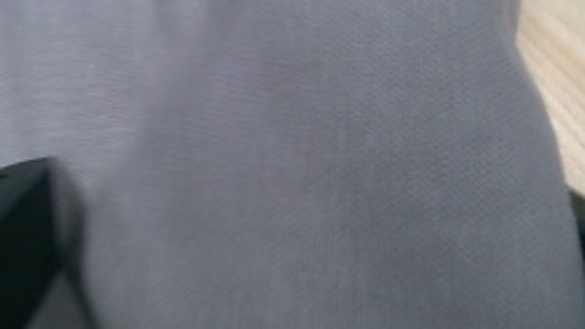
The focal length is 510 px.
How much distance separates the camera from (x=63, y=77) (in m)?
0.10

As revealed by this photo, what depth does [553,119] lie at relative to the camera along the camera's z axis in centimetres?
12.1

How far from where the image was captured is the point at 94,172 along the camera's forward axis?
9.2 cm

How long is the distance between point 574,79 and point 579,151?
0.70 inches

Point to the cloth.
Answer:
(244, 45)

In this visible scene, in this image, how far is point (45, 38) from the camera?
0.10 meters

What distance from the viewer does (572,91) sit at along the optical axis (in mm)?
124

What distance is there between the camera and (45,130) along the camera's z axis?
9.4 cm

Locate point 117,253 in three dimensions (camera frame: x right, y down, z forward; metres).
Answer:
(-0.031, 0.016, 0.087)

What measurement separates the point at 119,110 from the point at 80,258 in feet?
0.10

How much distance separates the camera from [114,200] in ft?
0.30

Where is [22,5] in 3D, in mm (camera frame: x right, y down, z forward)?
(-61, -36, 105)

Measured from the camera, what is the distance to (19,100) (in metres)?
0.10
